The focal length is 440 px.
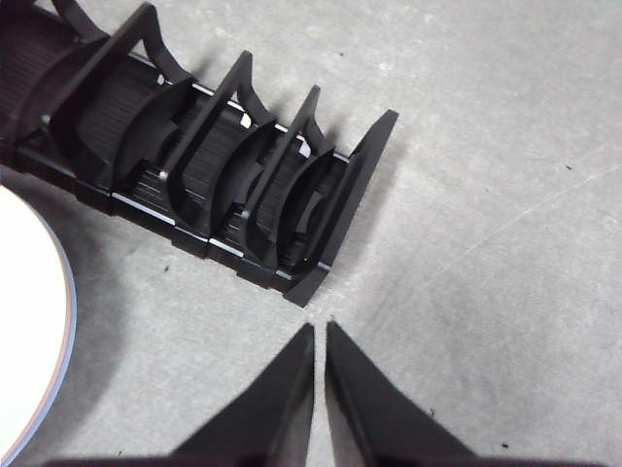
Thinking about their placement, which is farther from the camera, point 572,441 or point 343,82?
point 343,82

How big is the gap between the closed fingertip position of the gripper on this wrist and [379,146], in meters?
0.165

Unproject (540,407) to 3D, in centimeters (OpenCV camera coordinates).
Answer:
(15.2, 11.9, 30.1)

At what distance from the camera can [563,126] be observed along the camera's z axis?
0.411 meters

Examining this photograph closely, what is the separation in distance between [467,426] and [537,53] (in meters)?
0.366

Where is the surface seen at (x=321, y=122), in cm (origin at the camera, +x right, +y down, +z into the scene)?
(0.2, -9.0, 35.7)

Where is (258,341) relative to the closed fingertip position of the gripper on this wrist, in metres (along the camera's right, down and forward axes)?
(-0.040, 0.040, 0.157)

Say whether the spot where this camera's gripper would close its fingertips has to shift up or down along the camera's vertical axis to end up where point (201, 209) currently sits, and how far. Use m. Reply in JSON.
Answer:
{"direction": "up", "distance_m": 0.044}

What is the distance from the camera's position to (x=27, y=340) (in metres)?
0.249

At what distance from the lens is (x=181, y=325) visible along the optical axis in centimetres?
27.4

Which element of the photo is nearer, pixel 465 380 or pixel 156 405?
pixel 156 405

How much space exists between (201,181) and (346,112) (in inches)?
5.53

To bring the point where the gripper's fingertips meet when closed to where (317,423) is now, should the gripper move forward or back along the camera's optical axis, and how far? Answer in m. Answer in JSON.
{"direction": "forward", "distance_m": 0.145}

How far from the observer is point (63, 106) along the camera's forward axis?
0.763ft

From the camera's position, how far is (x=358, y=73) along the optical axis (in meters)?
0.385

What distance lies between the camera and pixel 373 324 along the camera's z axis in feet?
0.983

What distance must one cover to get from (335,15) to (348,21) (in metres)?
0.013

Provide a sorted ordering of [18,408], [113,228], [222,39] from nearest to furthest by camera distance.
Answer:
[18,408], [113,228], [222,39]

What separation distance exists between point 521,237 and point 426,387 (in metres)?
0.148

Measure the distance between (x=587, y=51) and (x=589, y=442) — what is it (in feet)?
1.262

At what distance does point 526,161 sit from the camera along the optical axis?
15.16 inches

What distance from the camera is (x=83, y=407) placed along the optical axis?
0.247 meters

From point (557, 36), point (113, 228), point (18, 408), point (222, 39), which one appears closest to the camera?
point (18, 408)

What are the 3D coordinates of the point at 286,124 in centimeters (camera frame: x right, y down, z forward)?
(-2.6, -8.6, 34.9)

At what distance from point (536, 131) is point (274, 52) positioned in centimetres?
24.6

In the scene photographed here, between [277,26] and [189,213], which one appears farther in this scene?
[277,26]

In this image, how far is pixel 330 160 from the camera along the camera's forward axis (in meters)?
0.317
